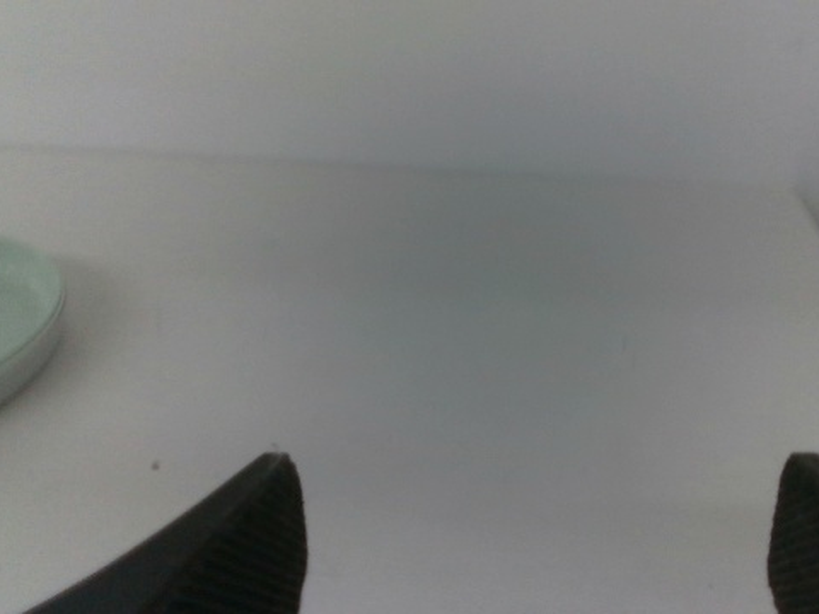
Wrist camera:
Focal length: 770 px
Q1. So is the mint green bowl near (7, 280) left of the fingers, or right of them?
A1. Left

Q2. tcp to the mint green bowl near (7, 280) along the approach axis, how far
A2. Approximately 31.6 centimeters

